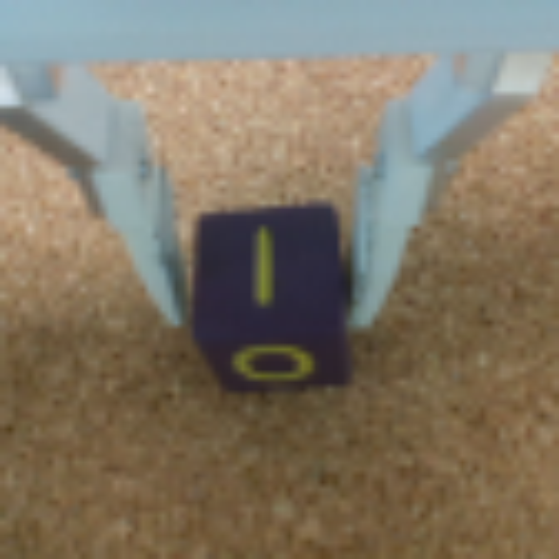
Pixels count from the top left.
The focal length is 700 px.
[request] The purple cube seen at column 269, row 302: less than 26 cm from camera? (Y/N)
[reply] Y
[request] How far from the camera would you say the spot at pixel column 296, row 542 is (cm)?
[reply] 16.7 cm
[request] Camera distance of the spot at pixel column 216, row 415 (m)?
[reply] 0.184 m
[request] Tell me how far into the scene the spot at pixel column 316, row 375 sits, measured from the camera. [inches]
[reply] 7.0 in
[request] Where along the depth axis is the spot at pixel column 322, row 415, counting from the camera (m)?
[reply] 0.180 m
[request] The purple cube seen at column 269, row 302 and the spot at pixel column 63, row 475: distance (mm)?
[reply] 73 mm
